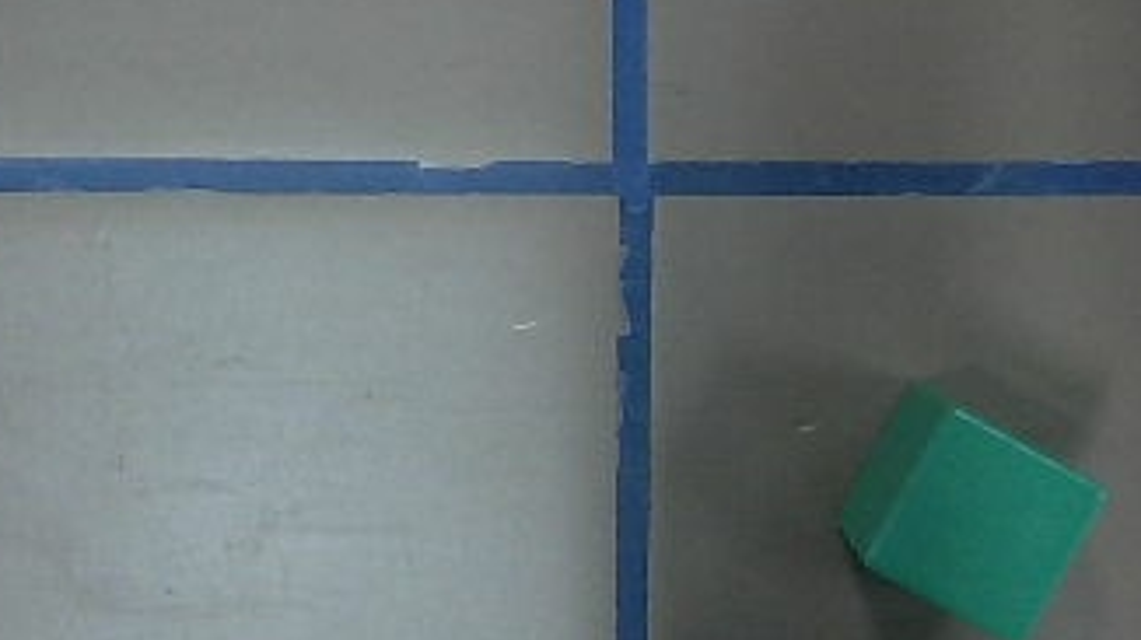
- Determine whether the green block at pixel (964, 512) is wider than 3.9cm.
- yes
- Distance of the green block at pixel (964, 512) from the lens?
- Looks like 43cm.
